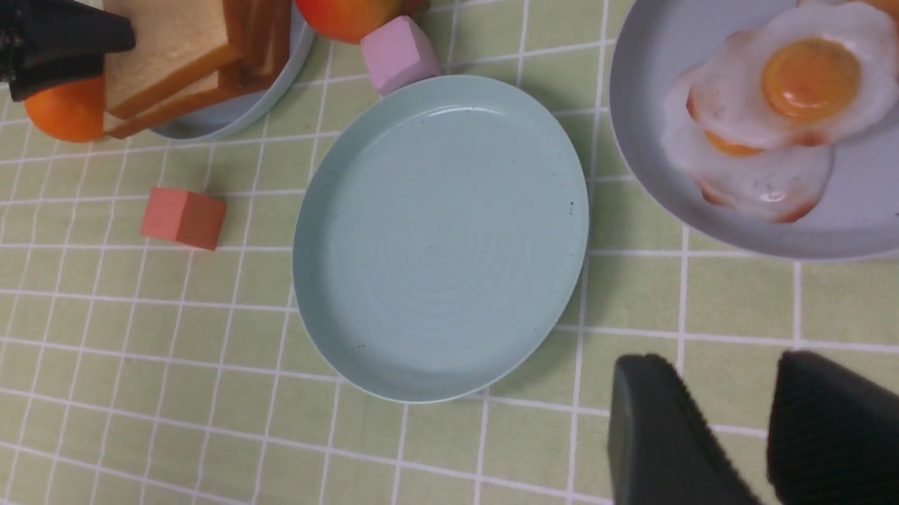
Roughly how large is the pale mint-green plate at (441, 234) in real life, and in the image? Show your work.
Actual size ≈ 18.5 cm
Edges: (361, 388), (521, 91)
Size in pixels = sqrt((521 - 361)^2 + (388 - 91)^2) = 337 px
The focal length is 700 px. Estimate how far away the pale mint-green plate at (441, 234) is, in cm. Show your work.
Depth = focal length * actual size / size in pixels = 700 * 18.5 / 337 = 38.4 cm
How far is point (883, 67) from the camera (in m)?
0.301
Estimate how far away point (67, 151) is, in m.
0.609
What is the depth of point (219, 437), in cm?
44.9
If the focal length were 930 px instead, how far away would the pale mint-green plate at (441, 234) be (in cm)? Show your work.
Depth = focal length * actual size / size in pixels = 930 * 18.5 / 337 = 51.1 cm
